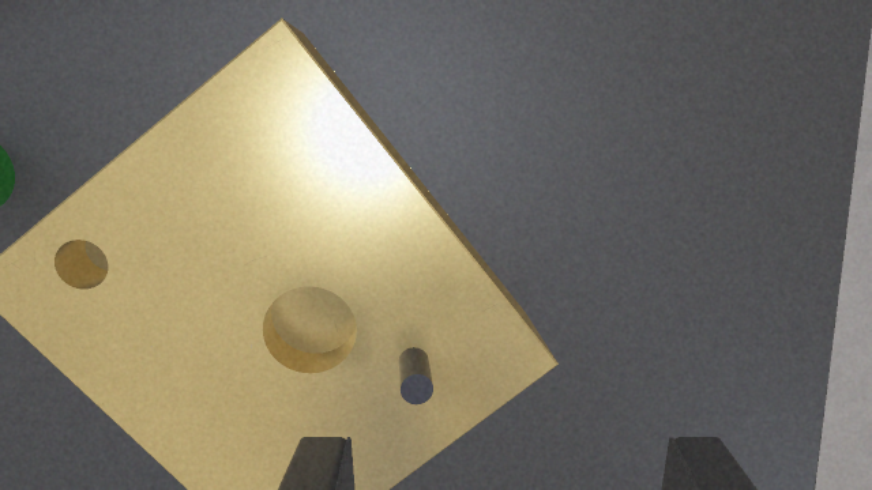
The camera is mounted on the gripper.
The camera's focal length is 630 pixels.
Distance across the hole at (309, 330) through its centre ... 0.024 meters
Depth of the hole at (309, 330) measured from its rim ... 0.013 meters
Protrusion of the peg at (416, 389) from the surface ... 0.016 meters
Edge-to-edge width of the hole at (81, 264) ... 0.012 meters
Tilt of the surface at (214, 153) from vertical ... 90°
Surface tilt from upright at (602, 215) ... 90°
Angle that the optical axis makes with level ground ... 75°
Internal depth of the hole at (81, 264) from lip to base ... 0.016 meters
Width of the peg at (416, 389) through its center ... 0.008 meters
